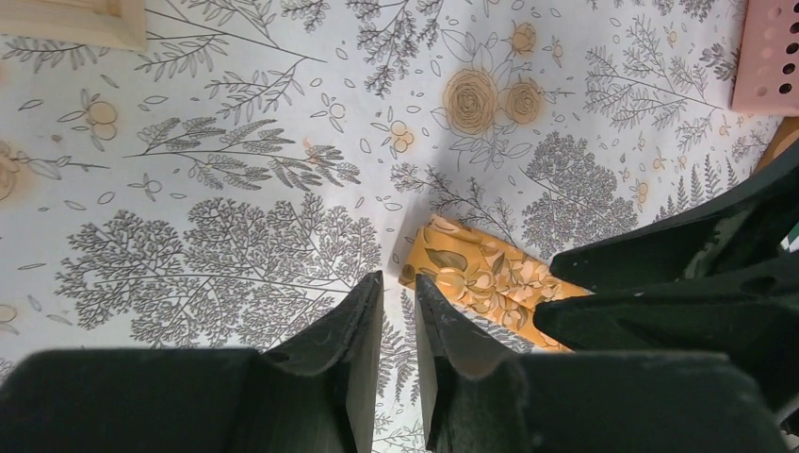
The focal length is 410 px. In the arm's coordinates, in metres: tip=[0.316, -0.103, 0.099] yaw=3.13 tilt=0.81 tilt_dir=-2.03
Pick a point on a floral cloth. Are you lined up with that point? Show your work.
Floral cloth: at (464, 271)
Where the gripper would land if lowered vertically: (331, 239)
Gap right in the image ~ 0.067 m
Gap up in the image ~ -0.016 m
Image right, in the arm's axes = (cos(yaw), sin(yaw)) = (cos(3.13), sin(3.13)) = (-1.000, 0.012)
Image up, in the arm's axes = (-sin(yaw), cos(yaw)) = (-0.012, -1.000)
Move = gap right * image right + gap up * image up = 0.067 * (-1.000, 0.012) + (-0.016) * (-0.012, -1.000) = (-0.067, 0.017) m
Goal = tip + move = (0.316, -0.103) + (-0.067, 0.017) = (0.249, -0.086) m
Length of the move = sqrt((-0.067)**2 + 0.017**2) = 0.069 m
Lined up (within 0.02 m)? 0.069 >= 0.02, so no
